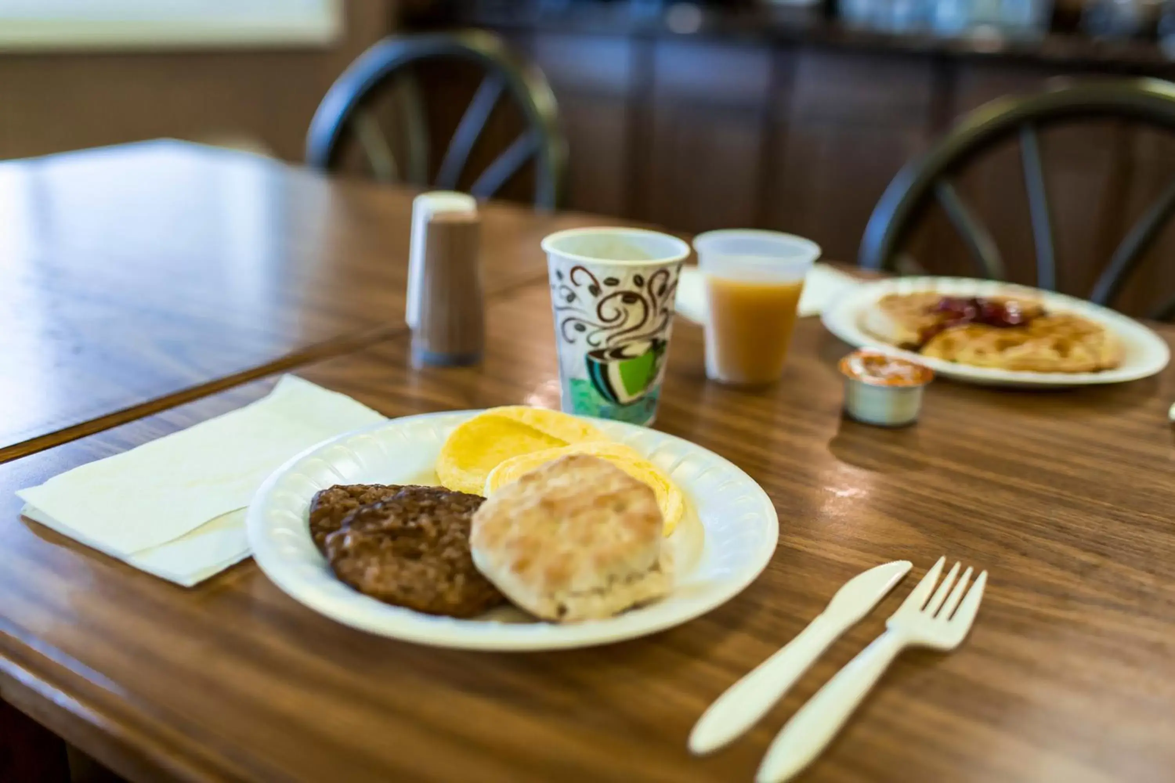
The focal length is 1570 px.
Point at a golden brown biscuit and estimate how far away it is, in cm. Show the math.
Pixel: (573, 541)
Endpoints: (472, 532), (665, 551)
Apparent size = √((665 - 472)² + (551 - 532)²) = 194 px
Physical size ≈ 7.6 cm
Distance = focal length · physical size / apparent size = 1570 · 7.6 / 194 = 61.5 cm
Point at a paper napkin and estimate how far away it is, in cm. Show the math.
Pixel: (193, 481)
Endpoints: (66, 534), (366, 407)
Apparent size = √((366 - 66)² + (534 - 407)²) = 326 px
Physical size ≈ 15.0 cm
Distance = focal length · physical size / apparent size = 1570 · 15.0 / 326 = 72.2 cm
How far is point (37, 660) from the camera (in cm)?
60.3
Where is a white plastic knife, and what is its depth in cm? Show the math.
Pixel: (791, 659)
Endpoints: (692, 750), (906, 560)
Apparent size = √((906 - 692)² + (750 - 560)²) = 286 px
Physical size ≈ 10.9 cm
Distance = focal length · physical size / apparent size = 1570 · 10.9 / 286 = 59.8 cm
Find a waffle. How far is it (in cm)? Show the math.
Pixel: (1029, 347)
Endpoints: (924, 347), (1121, 347)
Apparent size = 1121 - 924 = 197 px
Physical size ≈ 11.9 cm
Distance = focal length · physical size / apparent size = 1570 · 11.9 / 197 = 94.8 cm
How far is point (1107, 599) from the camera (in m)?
0.672
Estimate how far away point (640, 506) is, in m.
0.627
